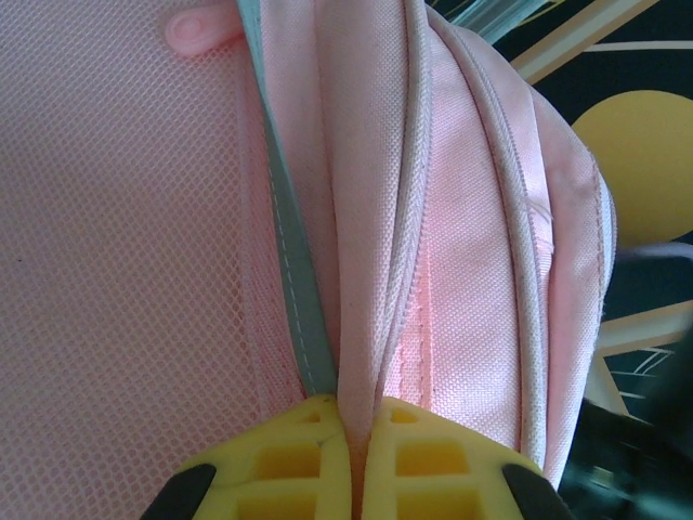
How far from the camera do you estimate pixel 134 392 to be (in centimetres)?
9.7

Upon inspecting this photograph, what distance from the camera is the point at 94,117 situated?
0.365ft

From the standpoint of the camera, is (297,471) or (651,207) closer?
(297,471)

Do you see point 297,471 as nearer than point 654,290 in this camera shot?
Yes

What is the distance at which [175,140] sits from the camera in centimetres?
11.1

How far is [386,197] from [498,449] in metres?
0.048

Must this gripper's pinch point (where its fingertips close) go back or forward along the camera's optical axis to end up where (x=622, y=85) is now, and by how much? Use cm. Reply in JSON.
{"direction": "forward", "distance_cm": 38.8}

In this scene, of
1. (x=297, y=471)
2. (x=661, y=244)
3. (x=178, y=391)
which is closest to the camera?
(x=297, y=471)

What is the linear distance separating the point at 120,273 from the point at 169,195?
2.2 centimetres

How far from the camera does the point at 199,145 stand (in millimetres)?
112

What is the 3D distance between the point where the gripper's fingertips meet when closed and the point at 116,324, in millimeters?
59

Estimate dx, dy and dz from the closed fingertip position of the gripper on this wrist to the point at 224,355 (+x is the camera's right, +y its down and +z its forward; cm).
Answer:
(-2.9, -1.3, 0.5)

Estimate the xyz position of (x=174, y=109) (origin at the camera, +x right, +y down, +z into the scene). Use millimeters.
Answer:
(-45, -41, 113)

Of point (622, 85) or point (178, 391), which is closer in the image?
point (178, 391)

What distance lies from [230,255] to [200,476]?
0.055 m

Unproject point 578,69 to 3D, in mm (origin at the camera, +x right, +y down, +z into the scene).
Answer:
(280, -230, 506)

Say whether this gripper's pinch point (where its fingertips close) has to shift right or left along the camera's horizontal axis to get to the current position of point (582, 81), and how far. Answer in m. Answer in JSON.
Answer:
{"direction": "right", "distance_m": 0.282}

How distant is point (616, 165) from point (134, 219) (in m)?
0.550

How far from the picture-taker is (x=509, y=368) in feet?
0.367

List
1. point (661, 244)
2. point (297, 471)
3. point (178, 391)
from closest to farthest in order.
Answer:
point (297, 471) < point (178, 391) < point (661, 244)

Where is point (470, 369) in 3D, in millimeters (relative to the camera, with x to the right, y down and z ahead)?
(32, 27, 109)

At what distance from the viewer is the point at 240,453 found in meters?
0.067

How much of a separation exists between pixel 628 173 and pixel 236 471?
567 millimetres

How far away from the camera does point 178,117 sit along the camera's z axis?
113 mm

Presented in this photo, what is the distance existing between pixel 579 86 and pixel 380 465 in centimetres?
57.7

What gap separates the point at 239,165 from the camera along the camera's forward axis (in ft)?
0.358

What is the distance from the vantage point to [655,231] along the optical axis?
48.3cm
